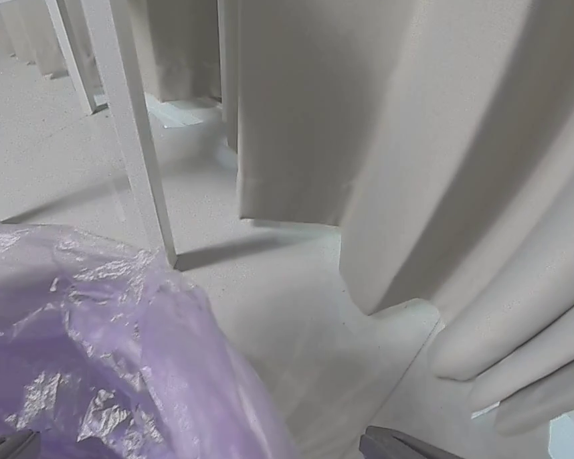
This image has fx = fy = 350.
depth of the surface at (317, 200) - 47 cm
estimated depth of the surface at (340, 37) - 31 cm
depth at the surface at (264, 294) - 44 cm
